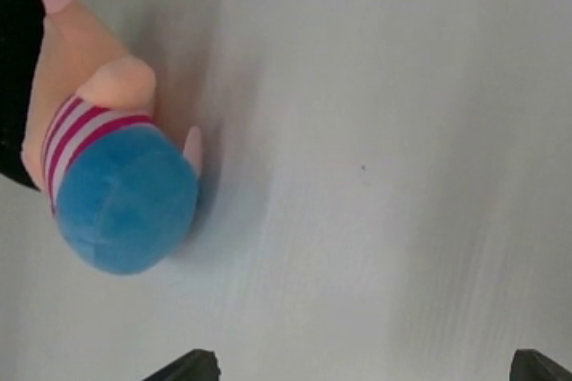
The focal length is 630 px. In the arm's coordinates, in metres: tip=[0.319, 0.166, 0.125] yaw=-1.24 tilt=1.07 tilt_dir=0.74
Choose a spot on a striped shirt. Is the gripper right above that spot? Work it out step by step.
Striped shirt: pixel (81, 122)
Spot straight below the gripper: (539, 344)
Offset right in the picture ~ -0.204 m
Offset up in the picture ~ 0.104 m
Picture right, in the arm's axes = (cos(yaw), sin(yaw)) = (cos(-1.24), sin(-1.24)) = (0.325, -0.946)
Picture up, in the arm's axes = (-sin(yaw), cos(yaw)) = (0.946, 0.325)
Move = offset right * picture right + offset up * picture up = -0.204 * (0.325, -0.946) + 0.104 * (0.946, 0.325) = (0.032, 0.227) m
Goal = tip + move = (0.319, 0.166) + (0.032, 0.227) = (0.351, 0.393) m
Length of the move = sqrt(0.032**2 + 0.227**2) = 0.229 m
Lined up (within 0.02 m)? 0.229 >= 0.02, so no
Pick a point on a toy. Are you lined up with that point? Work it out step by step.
Toy: pixel (45, 98)
Spot straight below the gripper: (539, 344)
Offset right in the picture ~ -0.230 m
Offset up in the picture ~ 0.120 m
Picture right, in the arm's axes = (cos(yaw), sin(yaw)) = (cos(-1.24), sin(-1.24)) = (0.325, -0.946)
Picture up, in the arm's axes = (-sin(yaw), cos(yaw)) = (0.946, 0.325)
Move = offset right * picture right + offset up * picture up = -0.230 * (0.325, -0.946) + 0.120 * (0.946, 0.325) = (0.039, 0.257) m
Goal = tip + move = (0.319, 0.166) + (0.039, 0.257) = (0.358, 0.423) m
Length of the move = sqrt(0.039**2 + 0.257**2) = 0.260 m
Lined up (within 0.02 m)? 0.260 >= 0.02, so no
